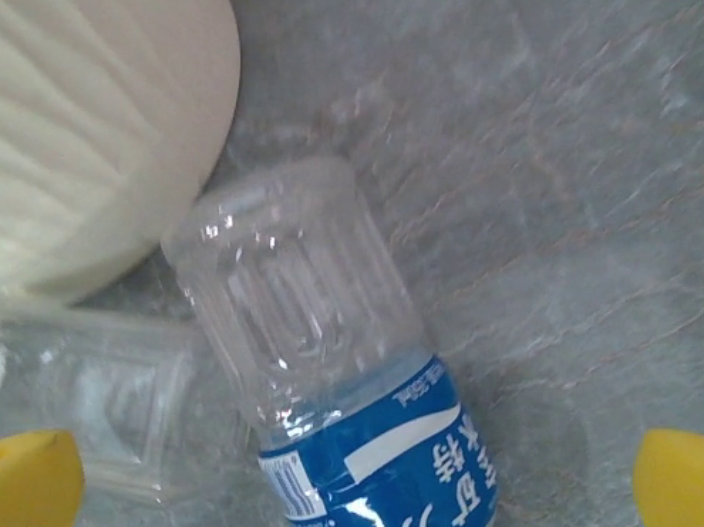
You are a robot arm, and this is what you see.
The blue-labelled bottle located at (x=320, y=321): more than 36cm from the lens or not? No.
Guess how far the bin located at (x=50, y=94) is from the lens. Approx. 15.4cm.
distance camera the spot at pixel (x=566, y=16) Approx. 22.9cm.
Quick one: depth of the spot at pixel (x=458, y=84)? Approx. 23.4cm.
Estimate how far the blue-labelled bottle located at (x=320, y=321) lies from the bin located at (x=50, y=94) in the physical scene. Approx. 9.9cm.
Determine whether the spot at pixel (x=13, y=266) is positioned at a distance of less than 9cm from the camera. No.
